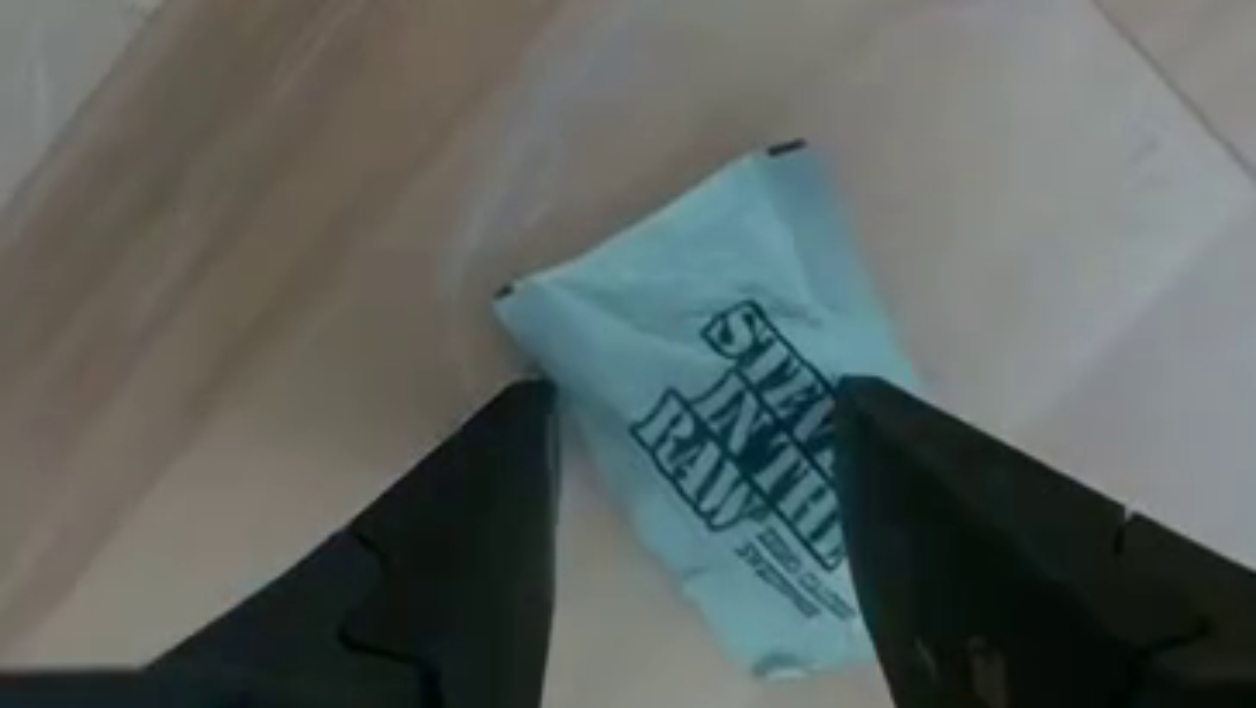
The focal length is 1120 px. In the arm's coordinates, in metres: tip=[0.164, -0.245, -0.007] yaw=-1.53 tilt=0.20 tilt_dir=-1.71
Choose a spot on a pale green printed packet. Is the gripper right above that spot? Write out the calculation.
Pale green printed packet: at (729, 433)
Spot straight below the gripper: (685, 413)
Gap right in the image ≈ 0.005 m
Gap up in the image ≈ -0.002 m
Image right, in the arm's axes = (cos(yaw), sin(yaw)) = (cos(-1.53), sin(-1.53)) = (0.041, -0.999)
Image up, in the arm's axes = (-sin(yaw), cos(yaw)) = (0.999, 0.041)
Move = gap right × image right + gap up × image up = 0.005 × (0.041, -0.999) + (-0.002) × (0.999, 0.041) = (-0.002, -0.005) m
Target = tip + move = (0.164, -0.245) + (-0.002, -0.005) = (0.162, -0.250) m
Distance to move = √((-0.002)² + (-0.005)²) = 0.005 m
Lined up (within 0.02 m)? 0.005 < 0.02, so yes
